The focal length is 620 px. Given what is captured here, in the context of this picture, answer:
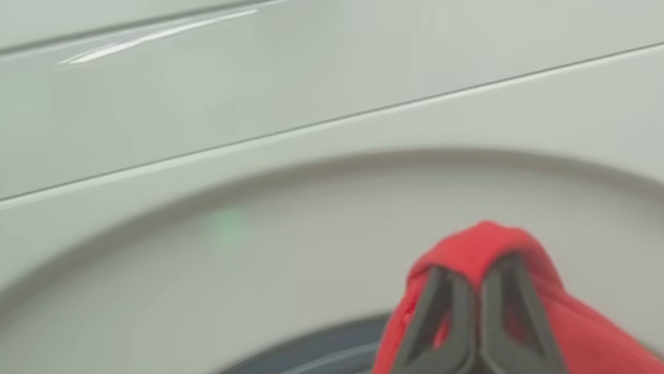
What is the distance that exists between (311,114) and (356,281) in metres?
0.061

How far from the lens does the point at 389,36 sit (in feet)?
0.659

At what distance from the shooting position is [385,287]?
223mm

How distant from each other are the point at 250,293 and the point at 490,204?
8.8cm

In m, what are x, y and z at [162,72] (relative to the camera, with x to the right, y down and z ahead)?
(-0.048, -0.033, 0.201)

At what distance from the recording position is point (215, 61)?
7.92 inches

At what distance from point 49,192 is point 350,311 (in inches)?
3.83

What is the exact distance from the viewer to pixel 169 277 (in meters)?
0.221

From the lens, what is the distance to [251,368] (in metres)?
0.226

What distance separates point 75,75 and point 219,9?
4.4 centimetres

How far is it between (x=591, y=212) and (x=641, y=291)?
0.138 feet

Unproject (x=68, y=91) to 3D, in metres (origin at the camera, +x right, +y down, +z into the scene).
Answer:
(-0.072, -0.026, 0.201)

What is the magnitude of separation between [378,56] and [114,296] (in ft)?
0.376

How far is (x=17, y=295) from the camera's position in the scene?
213 mm

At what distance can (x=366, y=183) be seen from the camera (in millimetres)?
215

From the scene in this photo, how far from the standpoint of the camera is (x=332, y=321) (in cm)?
22.5

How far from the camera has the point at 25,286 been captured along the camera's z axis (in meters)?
0.212

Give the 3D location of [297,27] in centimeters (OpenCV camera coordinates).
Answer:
(-1.0, -4.8, 20.1)
